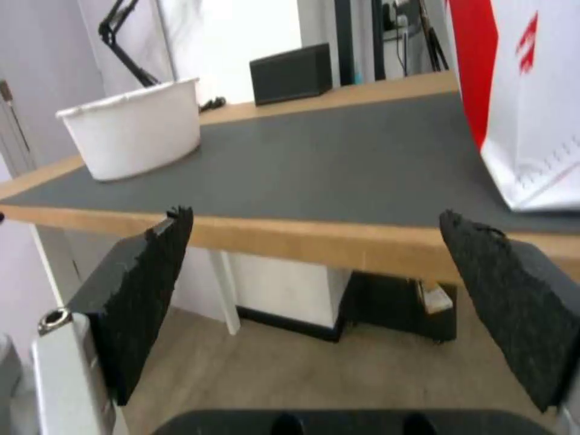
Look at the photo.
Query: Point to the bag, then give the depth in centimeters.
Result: <526, 97>, 19cm
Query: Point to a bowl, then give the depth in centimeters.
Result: <133, 126>, 45cm
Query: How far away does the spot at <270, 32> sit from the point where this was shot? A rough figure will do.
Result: around 92cm
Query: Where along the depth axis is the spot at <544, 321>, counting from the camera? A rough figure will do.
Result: around 8cm
